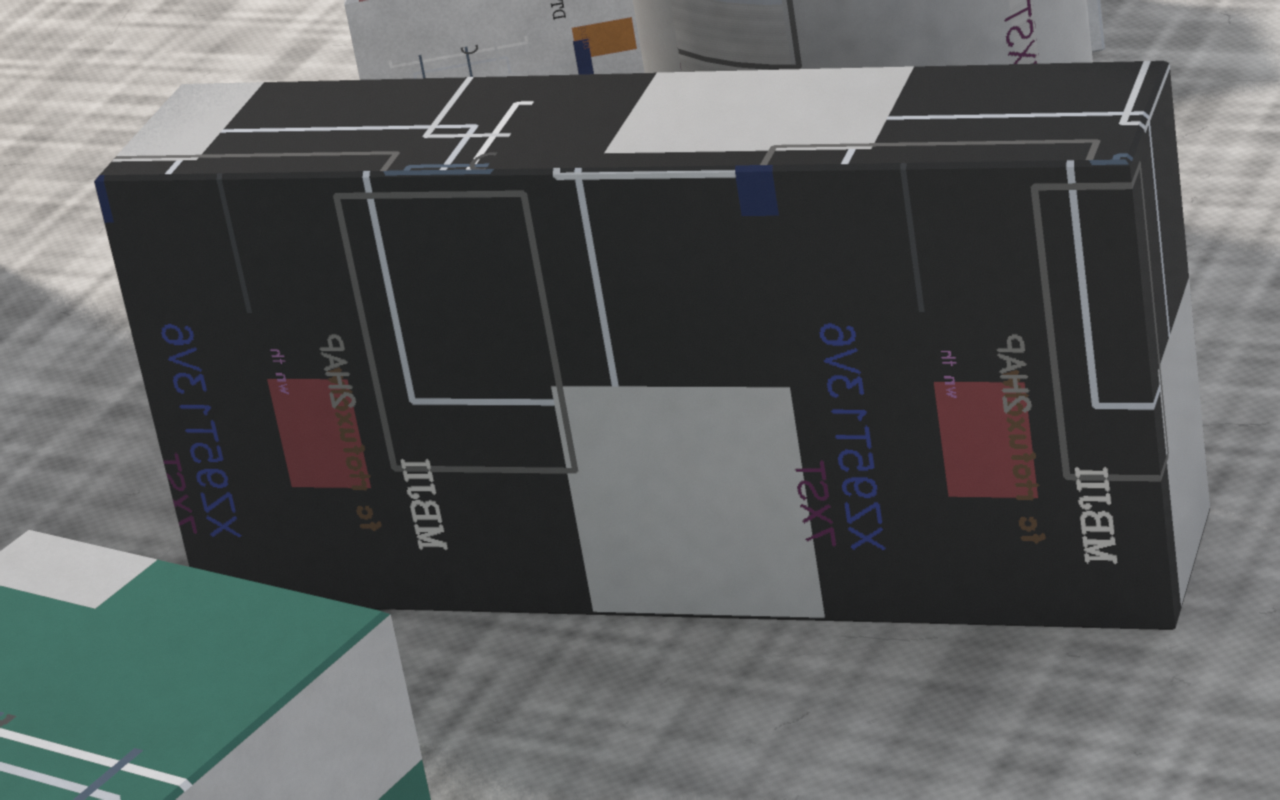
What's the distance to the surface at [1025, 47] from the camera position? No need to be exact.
0.68m.
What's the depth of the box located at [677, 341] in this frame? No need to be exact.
0.61m.
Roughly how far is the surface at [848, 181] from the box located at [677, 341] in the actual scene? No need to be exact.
0.04m.
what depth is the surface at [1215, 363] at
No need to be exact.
0.69m.
